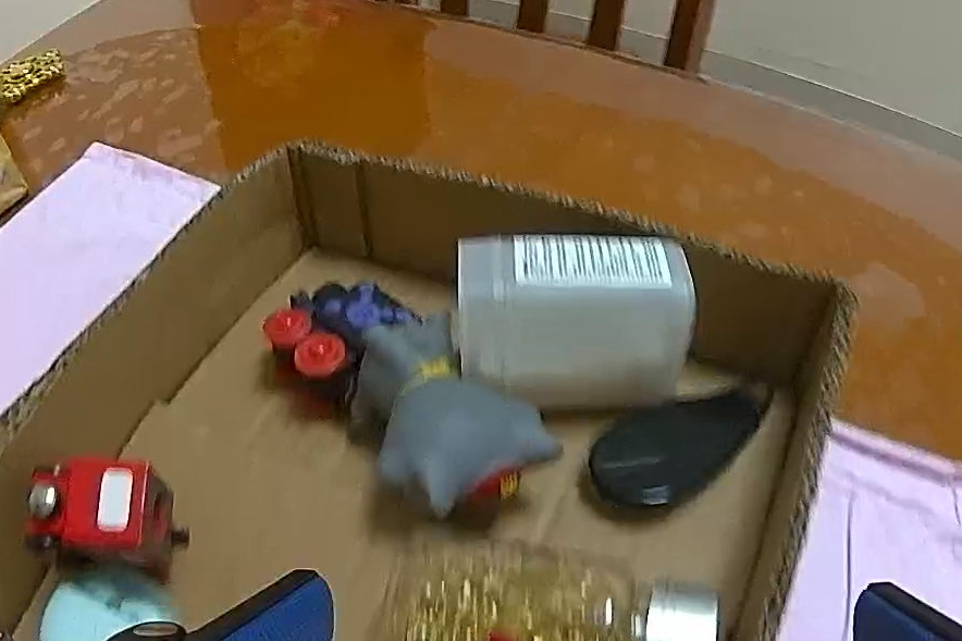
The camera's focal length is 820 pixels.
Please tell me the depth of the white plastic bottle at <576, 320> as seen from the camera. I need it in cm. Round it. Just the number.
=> 28
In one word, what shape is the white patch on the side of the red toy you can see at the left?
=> Rectangular
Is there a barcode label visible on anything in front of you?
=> Yes, there is.
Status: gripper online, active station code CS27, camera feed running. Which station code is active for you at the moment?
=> The active station code is CS27.
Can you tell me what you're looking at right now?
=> I see an open cardboard box on a shiny brown table, holding small toys, a translucent whitish container, a dark rounded object and a clear container with gold-coloured contents.
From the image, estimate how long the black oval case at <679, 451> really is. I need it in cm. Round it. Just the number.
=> 7
